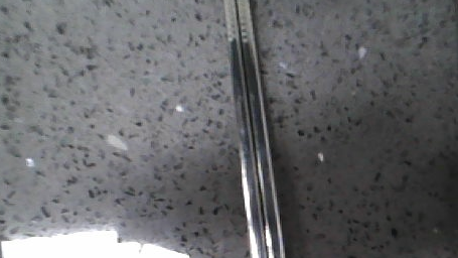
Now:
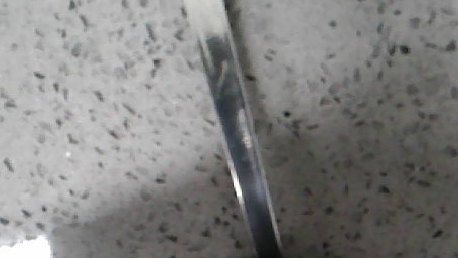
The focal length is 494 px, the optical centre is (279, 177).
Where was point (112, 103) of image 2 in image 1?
[391, 61]
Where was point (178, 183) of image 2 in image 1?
[422, 123]
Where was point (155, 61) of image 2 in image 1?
[425, 37]
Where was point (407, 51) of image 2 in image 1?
out of view
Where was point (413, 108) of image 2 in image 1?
out of view
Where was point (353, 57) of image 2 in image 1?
out of view
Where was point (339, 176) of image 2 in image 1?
out of view
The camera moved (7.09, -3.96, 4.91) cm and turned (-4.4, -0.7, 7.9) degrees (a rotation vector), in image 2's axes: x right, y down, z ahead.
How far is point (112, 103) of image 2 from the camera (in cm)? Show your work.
In image 1: (391, 61)
Lens distortion: small
Without the rotation = (391, 61) rotated by (4.4, 0.7, -7.9) degrees = (380, 5)
Disparity in x = 380 - 112 = 268 px
Pixels from centre = 380 - 279 = 101 px
Depth = (focal length * move right - pixels from centre * move ahead) / disparity = (494 * 7.09 - 101 * 4.91) / 268 = (3502.46 - 495.91) / 268 = 3006.55 / 268 = 11.2 cm
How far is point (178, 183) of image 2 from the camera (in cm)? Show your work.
In image 1: (422, 123)
Lens distortion: small
Without the rotation = (422, 123) rotated by (4.4, 0.7, -7.9) degrees = (419, 64)
Disparity in x = 419 - 178 = 241 px
Pixels from centre = 419 - 279 = 140 px
Depth = (focal length * move right - pixels from centre * move ahead) / disparity = (494 * 7.09 - 140 * 4.91) / 241 = (3502.46 - 687.4) / 241 = 2815.06 / 241 = 11.7 cm
